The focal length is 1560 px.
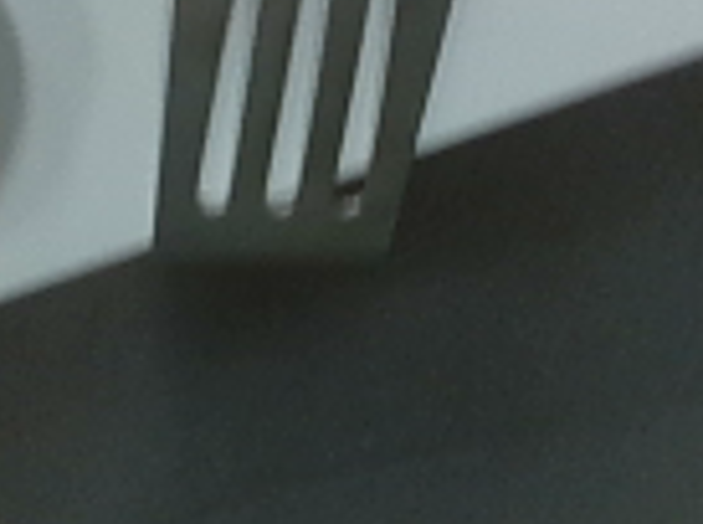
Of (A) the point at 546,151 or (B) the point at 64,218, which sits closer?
(B) the point at 64,218

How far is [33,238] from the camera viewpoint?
26.5 cm

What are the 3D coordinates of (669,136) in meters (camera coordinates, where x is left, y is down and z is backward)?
(-0.089, -0.036, -0.450)

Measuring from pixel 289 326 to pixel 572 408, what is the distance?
0.088 m

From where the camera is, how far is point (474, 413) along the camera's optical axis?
0.414 meters

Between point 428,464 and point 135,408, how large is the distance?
9.4 cm

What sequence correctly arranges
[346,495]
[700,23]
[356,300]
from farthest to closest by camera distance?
1. [356,300]
2. [346,495]
3. [700,23]

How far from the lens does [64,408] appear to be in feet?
1.528

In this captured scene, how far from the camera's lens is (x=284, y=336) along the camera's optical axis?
1.480 feet

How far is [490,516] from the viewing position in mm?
394

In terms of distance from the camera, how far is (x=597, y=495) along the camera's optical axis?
38.9cm

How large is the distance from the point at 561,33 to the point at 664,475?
0.558ft

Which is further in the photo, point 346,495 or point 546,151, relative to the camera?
point 546,151

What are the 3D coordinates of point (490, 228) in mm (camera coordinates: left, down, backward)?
(-39, -10, -450)

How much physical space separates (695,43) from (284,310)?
0.224 meters

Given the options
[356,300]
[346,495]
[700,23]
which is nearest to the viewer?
[700,23]

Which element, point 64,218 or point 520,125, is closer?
point 64,218

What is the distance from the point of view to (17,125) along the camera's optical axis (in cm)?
24.6

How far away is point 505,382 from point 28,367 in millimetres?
153

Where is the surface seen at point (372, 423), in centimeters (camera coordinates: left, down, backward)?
(-0.5, 4.3, -42.3)

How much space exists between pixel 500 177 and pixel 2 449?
167 millimetres

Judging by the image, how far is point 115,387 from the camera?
18.17 inches

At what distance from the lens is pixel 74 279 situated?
497 mm
